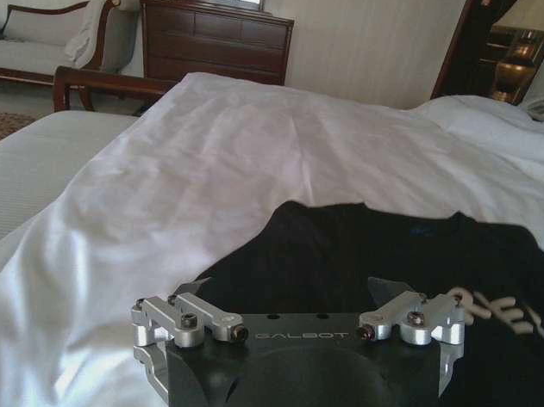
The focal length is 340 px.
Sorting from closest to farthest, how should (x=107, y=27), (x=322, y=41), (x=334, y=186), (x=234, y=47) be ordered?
1. (x=334, y=186)
2. (x=107, y=27)
3. (x=234, y=47)
4. (x=322, y=41)

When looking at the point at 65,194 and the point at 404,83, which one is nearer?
the point at 65,194

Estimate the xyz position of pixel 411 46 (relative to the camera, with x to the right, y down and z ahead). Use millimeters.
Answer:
(1299, -1469, 3149)

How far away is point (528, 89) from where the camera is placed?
86.29 inches

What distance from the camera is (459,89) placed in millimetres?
3144

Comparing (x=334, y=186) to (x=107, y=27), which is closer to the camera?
(x=334, y=186)

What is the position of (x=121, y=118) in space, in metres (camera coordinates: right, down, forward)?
(-0.593, -0.336, 1.334)

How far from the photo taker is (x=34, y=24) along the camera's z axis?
279.7cm

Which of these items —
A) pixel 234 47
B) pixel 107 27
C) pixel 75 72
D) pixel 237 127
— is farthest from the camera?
pixel 234 47

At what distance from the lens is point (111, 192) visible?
51.0 centimetres

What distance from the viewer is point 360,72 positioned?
324.0 centimetres

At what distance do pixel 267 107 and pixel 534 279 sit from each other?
802 millimetres

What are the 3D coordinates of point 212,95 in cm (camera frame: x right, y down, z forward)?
(-19.9, -36.1, 114.1)

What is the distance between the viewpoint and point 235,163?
2.232 ft

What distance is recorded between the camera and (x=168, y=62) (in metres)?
2.692

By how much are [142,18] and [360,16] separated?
1843 millimetres

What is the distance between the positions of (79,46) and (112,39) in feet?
0.796

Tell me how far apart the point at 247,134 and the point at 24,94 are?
286.2cm

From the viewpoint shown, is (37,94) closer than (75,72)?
No

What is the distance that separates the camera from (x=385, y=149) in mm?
892

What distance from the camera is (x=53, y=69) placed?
8.030 feet

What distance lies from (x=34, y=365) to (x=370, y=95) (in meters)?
3.490

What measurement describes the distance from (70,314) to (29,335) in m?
0.037
